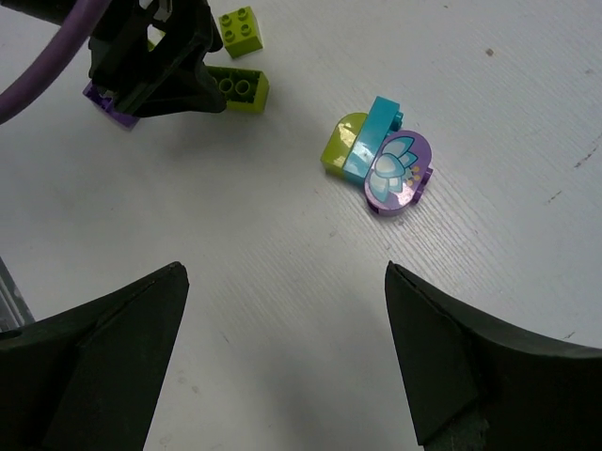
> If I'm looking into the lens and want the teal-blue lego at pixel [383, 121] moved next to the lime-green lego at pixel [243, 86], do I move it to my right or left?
right
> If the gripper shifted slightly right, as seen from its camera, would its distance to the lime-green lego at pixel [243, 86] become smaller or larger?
larger
